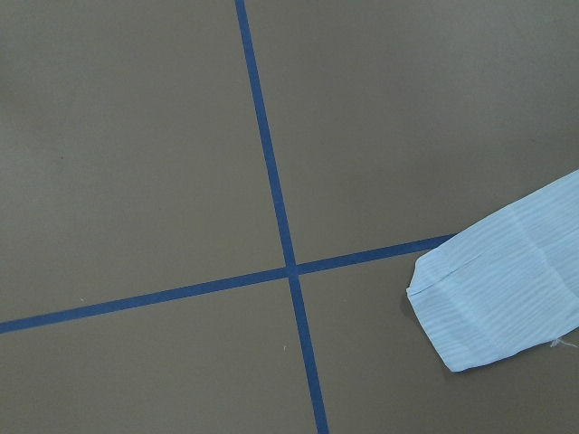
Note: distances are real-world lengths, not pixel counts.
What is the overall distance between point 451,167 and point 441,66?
0.109 m

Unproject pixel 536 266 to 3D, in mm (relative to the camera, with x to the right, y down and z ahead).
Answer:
(228, 43, 390)

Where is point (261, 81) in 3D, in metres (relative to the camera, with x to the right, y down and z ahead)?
(-0.030, -0.144, 0.440)

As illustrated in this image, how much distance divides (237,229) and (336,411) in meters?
0.190

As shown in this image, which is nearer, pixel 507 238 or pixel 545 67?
pixel 507 238

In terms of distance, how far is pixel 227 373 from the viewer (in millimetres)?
385

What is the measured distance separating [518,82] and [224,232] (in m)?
0.334

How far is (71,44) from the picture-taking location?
0.459m

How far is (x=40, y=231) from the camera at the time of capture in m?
0.419

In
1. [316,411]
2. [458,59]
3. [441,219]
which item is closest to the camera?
[316,411]

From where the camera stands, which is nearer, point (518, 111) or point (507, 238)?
point (507, 238)

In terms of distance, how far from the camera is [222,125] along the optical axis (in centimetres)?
43.2

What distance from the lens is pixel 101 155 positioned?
43.2 centimetres

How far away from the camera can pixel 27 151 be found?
437 millimetres

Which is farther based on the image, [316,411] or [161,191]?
[161,191]

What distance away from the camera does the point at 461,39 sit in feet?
1.441

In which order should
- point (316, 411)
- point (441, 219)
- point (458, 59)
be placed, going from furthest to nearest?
point (458, 59)
point (441, 219)
point (316, 411)

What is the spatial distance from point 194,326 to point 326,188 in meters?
0.182

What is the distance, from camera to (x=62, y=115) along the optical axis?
443 mm

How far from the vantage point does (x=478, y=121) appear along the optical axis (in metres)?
0.421

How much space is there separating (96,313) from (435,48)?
1.417 feet

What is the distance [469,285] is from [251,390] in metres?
0.221

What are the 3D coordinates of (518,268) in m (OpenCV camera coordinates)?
(0.212, 0.045, 0.390)
